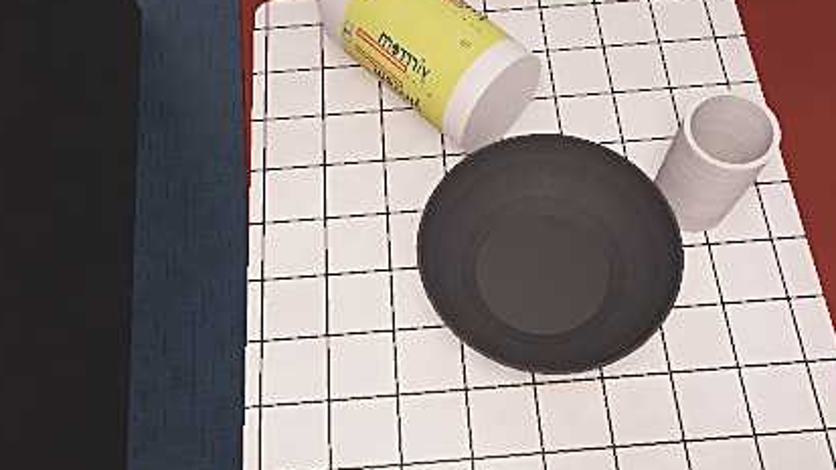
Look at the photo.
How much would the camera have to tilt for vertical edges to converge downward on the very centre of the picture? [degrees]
27 deg
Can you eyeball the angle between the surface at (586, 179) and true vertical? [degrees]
43 deg
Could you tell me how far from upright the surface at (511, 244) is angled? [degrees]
90 deg
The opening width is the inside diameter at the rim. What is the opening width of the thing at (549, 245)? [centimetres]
12.9 centimetres
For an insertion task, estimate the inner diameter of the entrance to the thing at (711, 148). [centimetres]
4.0 centimetres
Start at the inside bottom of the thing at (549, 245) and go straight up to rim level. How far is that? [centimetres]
3.3 centimetres
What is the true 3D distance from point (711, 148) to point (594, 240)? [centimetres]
8.3 centimetres
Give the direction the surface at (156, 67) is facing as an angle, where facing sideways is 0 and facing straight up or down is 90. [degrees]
90 deg
